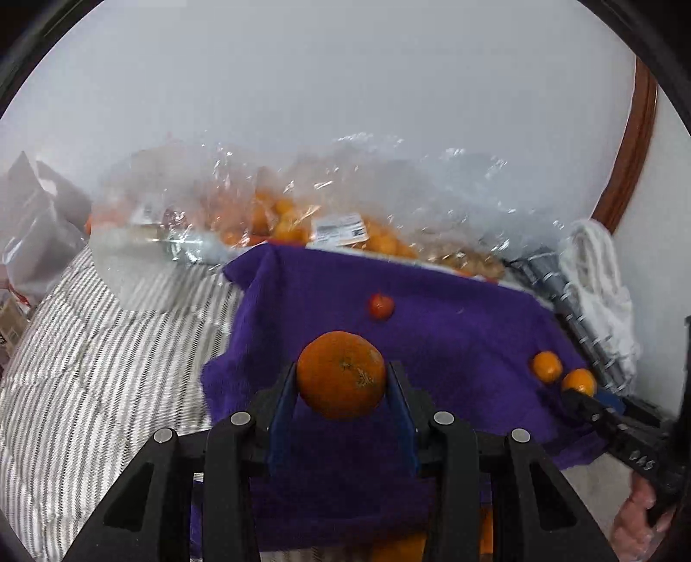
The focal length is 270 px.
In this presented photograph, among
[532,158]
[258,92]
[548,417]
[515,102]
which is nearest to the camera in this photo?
[548,417]

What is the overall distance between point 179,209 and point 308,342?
0.177 metres

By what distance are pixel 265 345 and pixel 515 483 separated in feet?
0.470

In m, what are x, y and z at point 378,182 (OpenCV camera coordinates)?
(0.043, -0.142, 0.297)

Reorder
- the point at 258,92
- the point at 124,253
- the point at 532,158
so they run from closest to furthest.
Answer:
the point at 124,253 → the point at 258,92 → the point at 532,158

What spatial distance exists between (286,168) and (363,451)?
30.3cm

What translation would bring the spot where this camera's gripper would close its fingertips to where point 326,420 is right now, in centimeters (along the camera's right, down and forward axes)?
(-0.9, 3.7, 1.7)

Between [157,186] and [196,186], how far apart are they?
44 mm

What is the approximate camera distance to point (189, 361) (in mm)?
155

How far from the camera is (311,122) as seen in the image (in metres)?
0.278

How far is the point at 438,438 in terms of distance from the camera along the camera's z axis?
0.233 feet

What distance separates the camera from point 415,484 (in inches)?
4.91

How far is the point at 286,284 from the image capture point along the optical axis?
208 mm

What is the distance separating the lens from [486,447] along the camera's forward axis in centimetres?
6.5

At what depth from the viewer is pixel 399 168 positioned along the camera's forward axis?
11.65 inches

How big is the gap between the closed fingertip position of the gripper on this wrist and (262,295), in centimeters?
7.8

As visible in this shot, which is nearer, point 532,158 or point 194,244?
point 194,244

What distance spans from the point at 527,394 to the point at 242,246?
294 millimetres

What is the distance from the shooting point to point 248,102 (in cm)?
24.5

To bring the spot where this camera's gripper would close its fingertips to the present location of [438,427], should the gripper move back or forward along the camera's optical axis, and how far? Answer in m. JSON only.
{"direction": "back", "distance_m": 0.059}

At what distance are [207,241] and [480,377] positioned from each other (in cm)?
26.7

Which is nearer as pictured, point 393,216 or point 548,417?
point 548,417

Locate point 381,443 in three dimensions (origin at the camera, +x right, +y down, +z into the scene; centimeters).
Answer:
(2.3, 8.6, 14.3)

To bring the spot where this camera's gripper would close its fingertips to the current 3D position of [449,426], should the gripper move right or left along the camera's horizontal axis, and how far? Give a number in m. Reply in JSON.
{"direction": "right", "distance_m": 0.034}

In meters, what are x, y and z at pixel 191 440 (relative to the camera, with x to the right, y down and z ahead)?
(-0.049, 0.046, 0.068)

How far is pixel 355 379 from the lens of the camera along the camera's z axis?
0.339ft
